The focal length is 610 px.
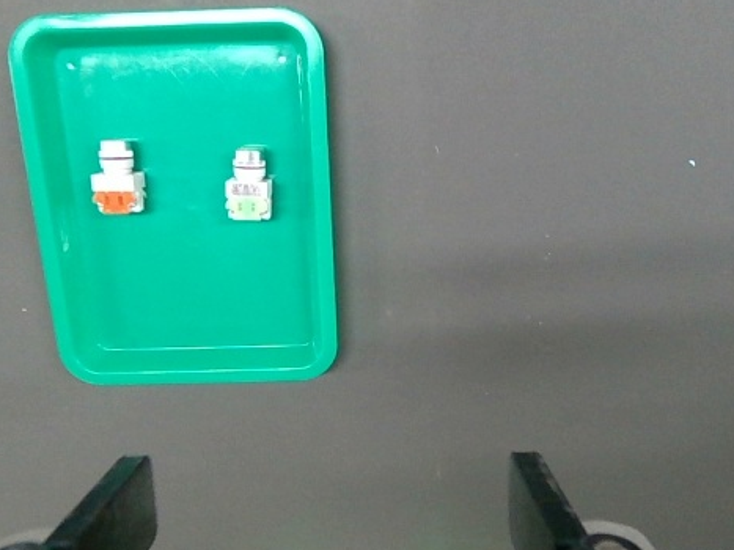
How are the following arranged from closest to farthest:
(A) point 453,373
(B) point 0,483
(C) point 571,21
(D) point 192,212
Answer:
(C) point 571,21 < (D) point 192,212 < (A) point 453,373 < (B) point 0,483

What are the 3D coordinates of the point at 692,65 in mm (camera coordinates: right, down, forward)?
(286, -185, 526)

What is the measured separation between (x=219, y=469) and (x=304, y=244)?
0.260 meters

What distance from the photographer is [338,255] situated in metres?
0.576

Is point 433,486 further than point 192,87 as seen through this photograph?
Yes

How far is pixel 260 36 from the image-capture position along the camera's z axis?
51.8cm

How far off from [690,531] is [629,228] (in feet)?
1.150

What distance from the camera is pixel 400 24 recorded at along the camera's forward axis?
0.520 metres

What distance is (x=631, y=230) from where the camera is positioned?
56.7cm

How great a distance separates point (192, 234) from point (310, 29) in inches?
8.48

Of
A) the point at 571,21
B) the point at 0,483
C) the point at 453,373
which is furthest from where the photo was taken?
the point at 0,483

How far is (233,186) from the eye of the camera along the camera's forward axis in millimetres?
532

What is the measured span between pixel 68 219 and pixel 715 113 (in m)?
0.594

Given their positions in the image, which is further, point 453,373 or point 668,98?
point 453,373

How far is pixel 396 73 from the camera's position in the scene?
53.1 centimetres

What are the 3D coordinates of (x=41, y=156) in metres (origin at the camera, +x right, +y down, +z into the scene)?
(-0.283, -0.103, 0.527)

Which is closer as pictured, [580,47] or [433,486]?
[580,47]

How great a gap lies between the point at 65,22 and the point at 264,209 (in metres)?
0.223

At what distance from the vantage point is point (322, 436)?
2.060 ft

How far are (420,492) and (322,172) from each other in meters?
0.354

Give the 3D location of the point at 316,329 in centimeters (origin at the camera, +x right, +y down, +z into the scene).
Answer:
(-4.8, 5.1, 57.9)

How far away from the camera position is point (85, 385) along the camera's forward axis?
24.24 inches

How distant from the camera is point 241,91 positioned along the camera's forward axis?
536 mm
